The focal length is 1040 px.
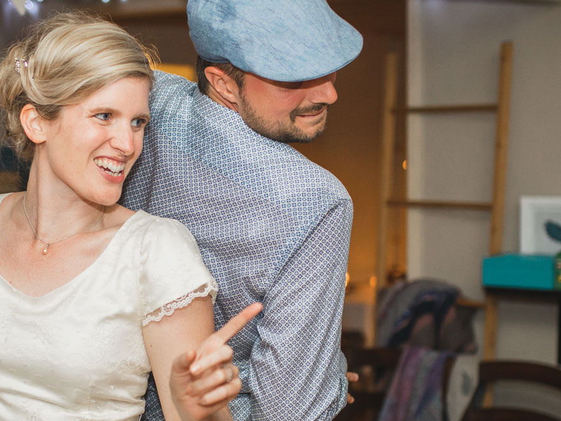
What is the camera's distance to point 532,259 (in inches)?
150

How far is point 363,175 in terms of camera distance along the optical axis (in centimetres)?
704

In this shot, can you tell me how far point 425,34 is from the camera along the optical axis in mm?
4359

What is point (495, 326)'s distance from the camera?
4103 mm

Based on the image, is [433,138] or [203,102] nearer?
[203,102]

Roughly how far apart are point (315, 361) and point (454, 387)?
2.65m

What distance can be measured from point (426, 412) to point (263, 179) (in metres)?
2.48

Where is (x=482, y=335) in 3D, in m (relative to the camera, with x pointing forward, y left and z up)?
(4.16, -0.80, -0.50)

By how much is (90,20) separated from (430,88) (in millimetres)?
2956

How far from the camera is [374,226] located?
7006 mm

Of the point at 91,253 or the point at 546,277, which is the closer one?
the point at 91,253

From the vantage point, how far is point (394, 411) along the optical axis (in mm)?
3904

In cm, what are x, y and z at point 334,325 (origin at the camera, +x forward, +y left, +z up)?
(154, -8, -17)

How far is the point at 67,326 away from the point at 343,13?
5.24 meters

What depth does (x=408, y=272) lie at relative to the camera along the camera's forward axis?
4.38 meters

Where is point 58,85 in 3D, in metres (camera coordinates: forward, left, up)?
(1.48, 0.32, 0.18)

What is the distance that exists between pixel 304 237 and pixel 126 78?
1.14 feet

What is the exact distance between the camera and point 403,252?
534 centimetres

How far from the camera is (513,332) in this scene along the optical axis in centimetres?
411

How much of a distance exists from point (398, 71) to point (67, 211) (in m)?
5.00

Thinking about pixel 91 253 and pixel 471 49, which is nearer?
pixel 91 253
